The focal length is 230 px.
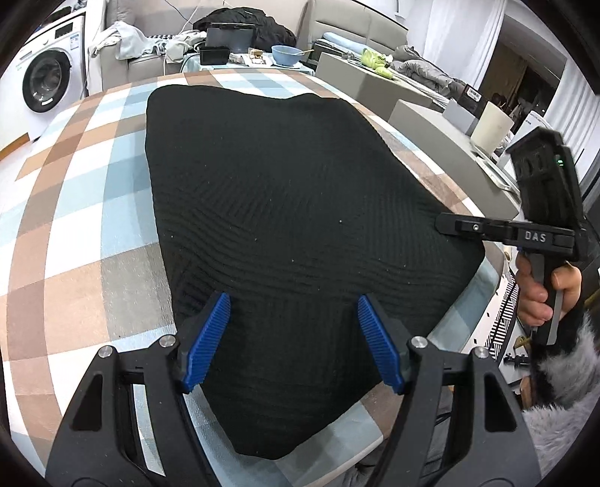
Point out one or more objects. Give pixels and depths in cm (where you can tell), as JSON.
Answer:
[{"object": "blue bowl", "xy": [287, 54], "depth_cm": 90.7}, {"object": "black knitted garment", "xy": [293, 210], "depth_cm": 16.6}, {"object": "washing machine", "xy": [45, 82]}, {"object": "checked tablecloth", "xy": [75, 210]}, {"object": "black box", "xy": [214, 56], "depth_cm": 78.6}]

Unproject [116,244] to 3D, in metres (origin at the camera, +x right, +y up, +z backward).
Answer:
(-0.141, -0.007, -0.146)

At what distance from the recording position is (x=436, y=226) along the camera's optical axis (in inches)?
7.68

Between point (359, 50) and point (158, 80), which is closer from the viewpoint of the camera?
point (158, 80)

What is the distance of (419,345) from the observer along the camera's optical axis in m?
0.068

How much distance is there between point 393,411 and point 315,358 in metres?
0.083

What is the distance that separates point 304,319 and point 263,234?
0.196ft

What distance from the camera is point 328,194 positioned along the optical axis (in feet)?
0.609

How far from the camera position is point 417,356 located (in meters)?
0.064

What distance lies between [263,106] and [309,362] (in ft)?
0.901

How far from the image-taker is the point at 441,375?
52 millimetres

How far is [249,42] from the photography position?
912mm

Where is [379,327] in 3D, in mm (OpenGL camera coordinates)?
(35, -38, -84)

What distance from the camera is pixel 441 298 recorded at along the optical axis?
148 millimetres

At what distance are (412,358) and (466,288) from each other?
20.2 cm

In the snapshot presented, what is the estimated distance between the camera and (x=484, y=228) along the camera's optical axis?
176 millimetres

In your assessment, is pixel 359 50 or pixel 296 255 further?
pixel 359 50

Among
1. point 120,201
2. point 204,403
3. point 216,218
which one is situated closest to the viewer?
point 204,403
